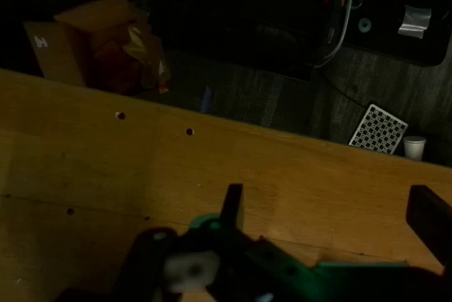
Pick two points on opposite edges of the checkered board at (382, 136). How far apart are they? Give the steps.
True size ≈ 20.6 cm
Endpoints: (360, 123), (397, 145)
Size in pixels = √((397 - 360)² + (145 - 123)²) = 43 px
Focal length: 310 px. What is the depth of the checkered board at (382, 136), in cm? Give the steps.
Distance from the camera = focal length · true size / size in pixels = 310 · 20.6 / 43 = 148.5 cm
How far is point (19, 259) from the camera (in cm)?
37.3
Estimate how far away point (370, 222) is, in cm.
42.4
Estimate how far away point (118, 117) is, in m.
0.370
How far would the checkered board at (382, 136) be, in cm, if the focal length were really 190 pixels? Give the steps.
Distance from the camera = focal length · true size / size in pixels = 190 · 20.6 / 43 = 91.0 cm
